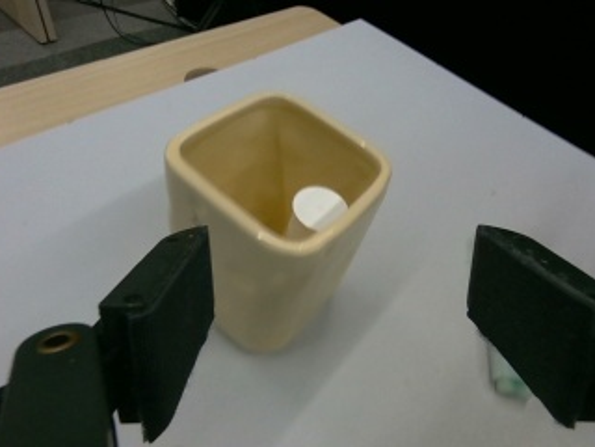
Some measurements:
The range from the camera to the point at column 82, row 166 is 30.2 cm.
The range from the camera to the point at column 517, row 205 is 36.2 cm.
The range from the camera to the point at column 47, row 94 is 37.4 cm.
The range from the camera to the point at column 136, row 99 is 36.0 cm.
